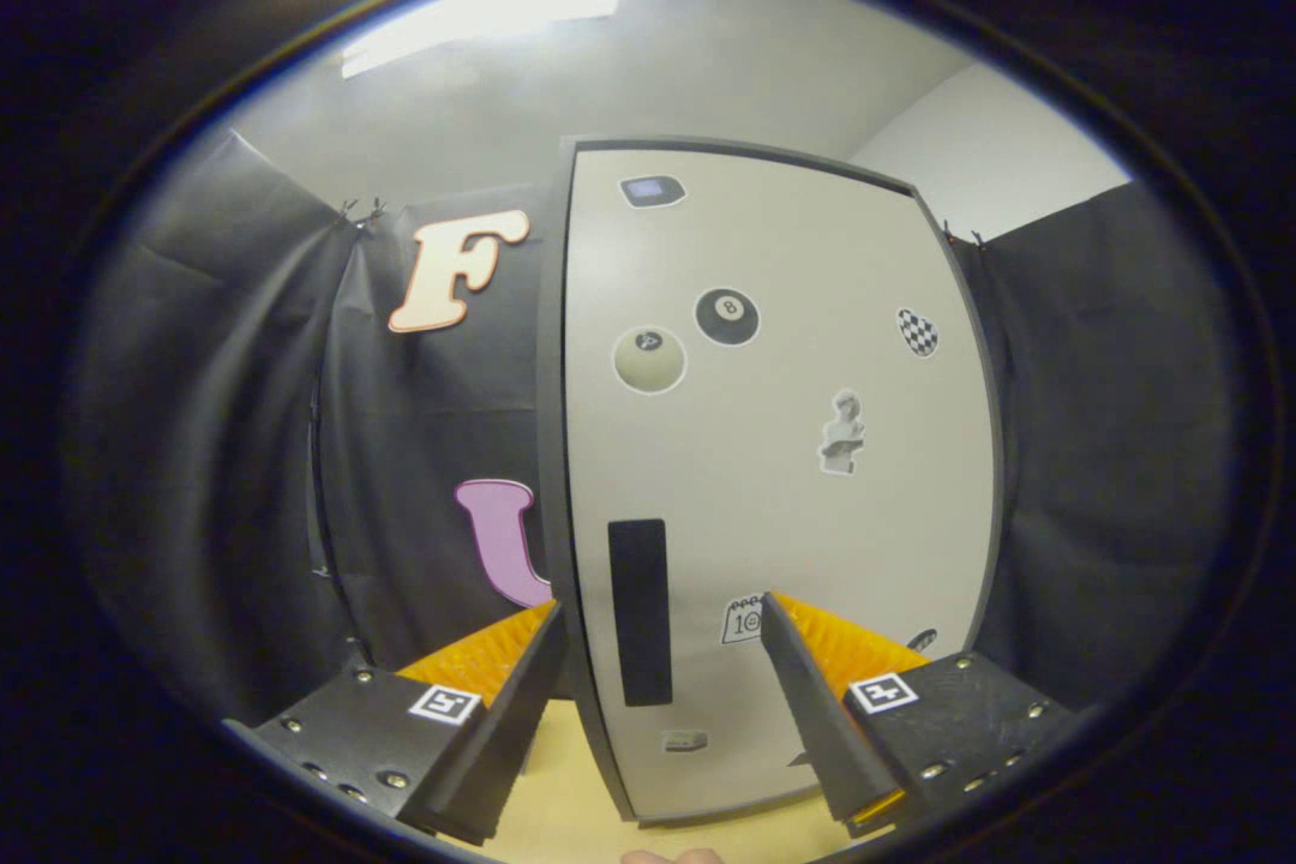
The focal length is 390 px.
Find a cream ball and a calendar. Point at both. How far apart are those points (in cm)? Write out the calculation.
Cream ball: at (649, 358), depth ≈ 21.5 cm
Calendar: at (742, 621), depth ≈ 20.9 cm
Difference in the image plane ≈ 18.3 cm
Depth difference = 21.5 − 20.9 = 0.6 cm
Distance = √(difference in the image plane² + depth difference²) = √(18.3² + 0.6²) = 18.3 cm
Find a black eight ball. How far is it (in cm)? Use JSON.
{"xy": [727, 317], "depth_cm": 22.4}
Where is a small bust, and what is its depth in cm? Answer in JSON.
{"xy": [843, 433], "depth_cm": 22.6}
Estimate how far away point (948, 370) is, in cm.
24.3
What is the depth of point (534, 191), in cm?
62.9
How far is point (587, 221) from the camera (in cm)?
22.0
